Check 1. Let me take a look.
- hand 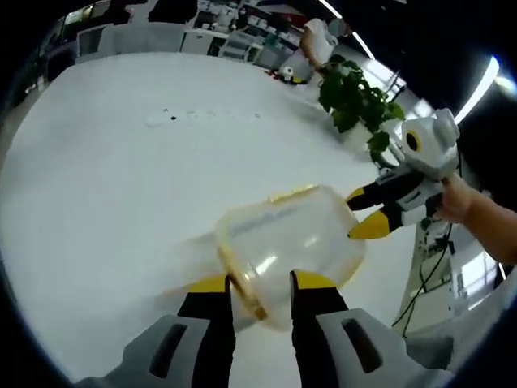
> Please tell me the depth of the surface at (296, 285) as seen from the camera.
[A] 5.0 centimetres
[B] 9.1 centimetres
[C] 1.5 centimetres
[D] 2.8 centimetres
[B]
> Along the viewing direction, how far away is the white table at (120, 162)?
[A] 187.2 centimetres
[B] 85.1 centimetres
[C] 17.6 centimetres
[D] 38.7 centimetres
[C]
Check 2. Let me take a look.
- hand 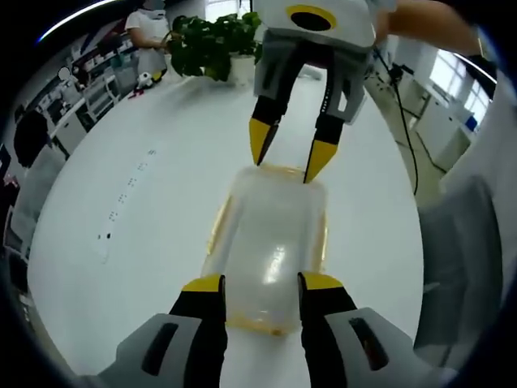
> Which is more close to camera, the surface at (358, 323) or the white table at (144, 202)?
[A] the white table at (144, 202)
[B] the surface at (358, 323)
[B]
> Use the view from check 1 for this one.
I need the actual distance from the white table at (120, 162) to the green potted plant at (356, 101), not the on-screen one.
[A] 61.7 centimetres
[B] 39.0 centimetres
[A]
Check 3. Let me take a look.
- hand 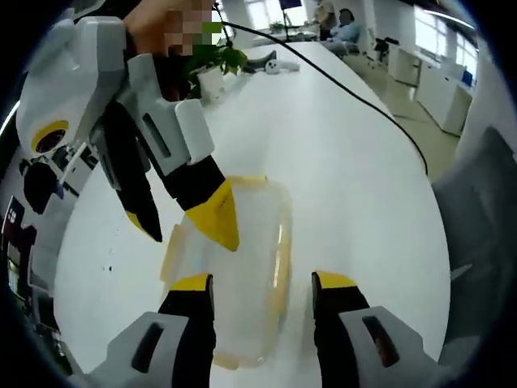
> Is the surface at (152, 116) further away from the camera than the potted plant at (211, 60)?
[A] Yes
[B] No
[B]
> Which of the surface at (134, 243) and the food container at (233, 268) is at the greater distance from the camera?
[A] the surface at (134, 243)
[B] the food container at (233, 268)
[A]
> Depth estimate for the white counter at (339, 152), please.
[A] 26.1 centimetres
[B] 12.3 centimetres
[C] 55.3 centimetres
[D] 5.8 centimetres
[A]
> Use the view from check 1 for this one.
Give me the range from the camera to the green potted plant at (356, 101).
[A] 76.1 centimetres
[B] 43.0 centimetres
[B]
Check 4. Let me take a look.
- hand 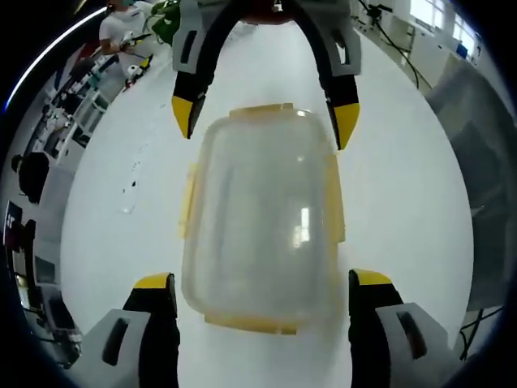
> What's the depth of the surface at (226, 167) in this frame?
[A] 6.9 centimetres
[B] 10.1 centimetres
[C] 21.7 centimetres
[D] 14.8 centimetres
[C]
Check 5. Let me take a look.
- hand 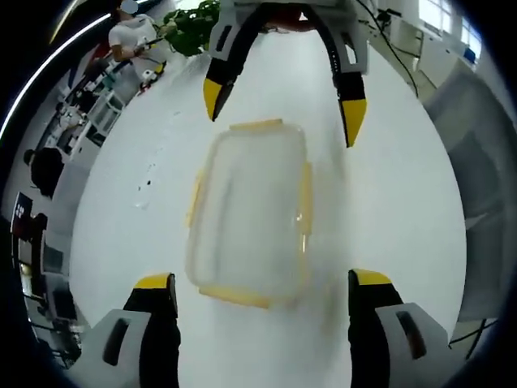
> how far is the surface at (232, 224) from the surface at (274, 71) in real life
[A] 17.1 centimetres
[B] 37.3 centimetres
[B]
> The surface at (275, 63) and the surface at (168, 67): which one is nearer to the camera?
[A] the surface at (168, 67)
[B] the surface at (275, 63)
[B]
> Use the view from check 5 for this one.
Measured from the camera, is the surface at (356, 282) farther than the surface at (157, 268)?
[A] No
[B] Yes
[A]
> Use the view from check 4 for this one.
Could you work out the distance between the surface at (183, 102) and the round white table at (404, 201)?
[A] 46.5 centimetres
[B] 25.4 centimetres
[B]
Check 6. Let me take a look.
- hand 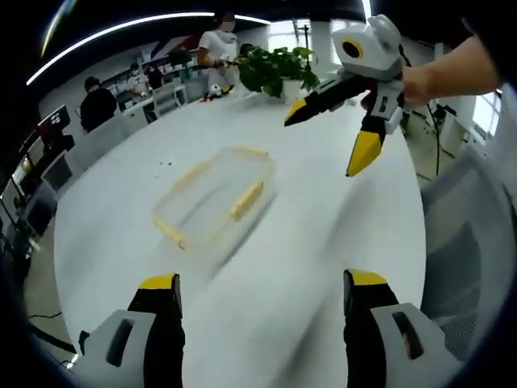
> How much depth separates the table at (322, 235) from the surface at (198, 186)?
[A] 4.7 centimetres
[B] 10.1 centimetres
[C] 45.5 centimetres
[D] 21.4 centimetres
[B]
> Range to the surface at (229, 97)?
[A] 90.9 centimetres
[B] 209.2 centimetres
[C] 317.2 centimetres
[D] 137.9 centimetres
[A]
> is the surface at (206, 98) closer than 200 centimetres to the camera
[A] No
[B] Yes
[B]
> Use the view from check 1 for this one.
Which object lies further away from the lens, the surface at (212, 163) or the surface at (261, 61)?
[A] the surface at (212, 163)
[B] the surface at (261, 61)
[B]
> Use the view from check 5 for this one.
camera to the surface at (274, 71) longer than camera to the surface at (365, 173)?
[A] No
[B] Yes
[B]
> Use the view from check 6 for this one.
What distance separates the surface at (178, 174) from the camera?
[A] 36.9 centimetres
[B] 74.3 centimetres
[A]
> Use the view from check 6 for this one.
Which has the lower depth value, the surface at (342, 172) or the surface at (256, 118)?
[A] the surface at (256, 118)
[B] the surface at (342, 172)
[B]
